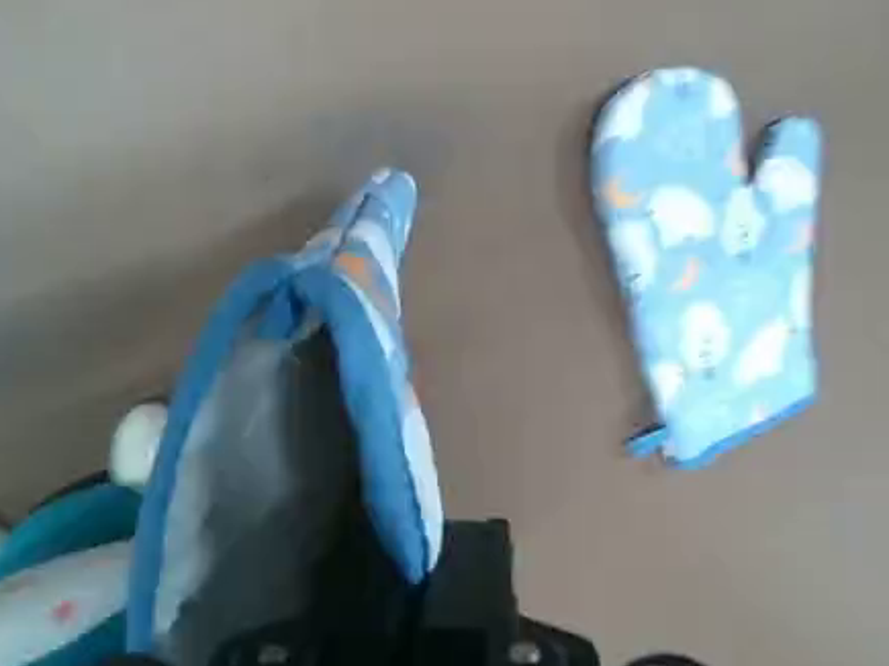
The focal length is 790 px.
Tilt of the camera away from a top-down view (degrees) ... 25
